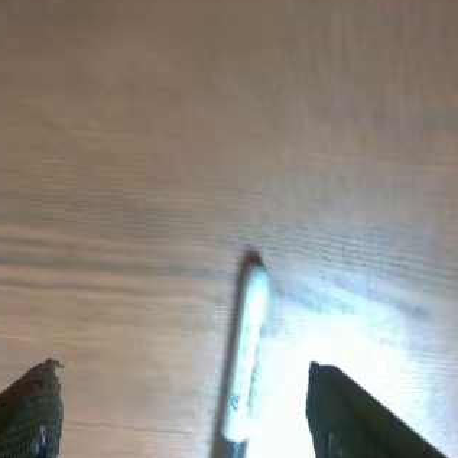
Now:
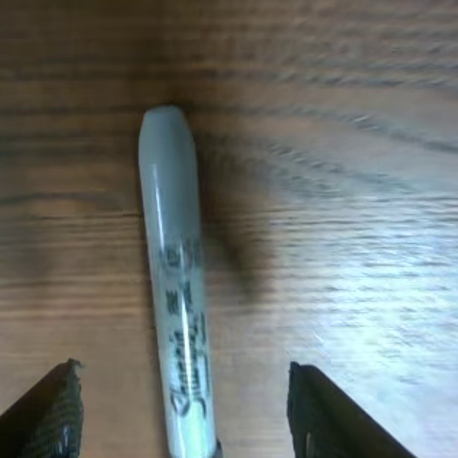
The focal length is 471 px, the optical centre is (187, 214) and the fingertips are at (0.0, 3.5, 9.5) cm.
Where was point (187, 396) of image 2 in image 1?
[240, 400]
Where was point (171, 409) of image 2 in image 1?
[230, 406]
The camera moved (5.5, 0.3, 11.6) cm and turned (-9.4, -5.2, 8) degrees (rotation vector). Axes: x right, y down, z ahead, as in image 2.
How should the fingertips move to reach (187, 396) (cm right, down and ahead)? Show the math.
Match in image 1: (240, 400)
Lens distortion: small
Without the rotation = (240, 400) rotated by (9.4, 5.2, -8) degrees = (300, 306)
Disparity in x = 300 - 187 = 113 px
Pixels from centre = 300 - 187 = 113 px
Depth = (focal length * move right - pixels from centre * move ahead) / disparity = (471 * 5.5 - 113 * 11.6) / 113 = (2590.5 - 1310.8) / 113 = 1279.7 / 113 = 11.3 cm
Right of the camera = (x - centre x) * depth / focal length = (187 - 187) * 11.3 / 471 = 0.0 cm
Down from the camera = (y - centre y) * depth / focal length = (396 - 214) * 11.3 / 471 = 4.4 cm
Offset = (right, down, depth) - fingertips = (0.0, 4.4, 11.3) - (0.0, 3.5, 9.5) = (0.0, 0.9, 1.8) cm
Between the fingers? maybe
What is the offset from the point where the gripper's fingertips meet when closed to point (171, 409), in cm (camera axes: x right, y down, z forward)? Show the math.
Match in image 1: (230, 406)
Lens distortion: small
Without the rotation = (230, 406) rotated by (9.4, 5.2, -8) degrees = (291, 313)
Disparity in x = 291 - 171 = 120 px
Pixels from centre = 291 - 187 = 104 px
Depth = (focal length * move right - pixels from centre * move ahead) / disparity = (471 * 5.5 - 104 * 11.6) / 120 = (2590.5 - 1206.4) / 120 = 1384.1 / 120 = 11.5 cm
Right of the camera = (x - centre x) * depth / focal length = (171 - 187) * 11.5 / 471 = -0.4 cm
Down from the camera = (y - centre y) * depth / focal length = (409 - 214) * 11.5 / 471 = 4.8 cm
Offset = (right, down, depth) - fingertips = (-0.4, 4.8, 11.5) - (0.0, 3.5, 9.5) = (-0.4, 1.3, 2.0) cm
Between the fingers? no
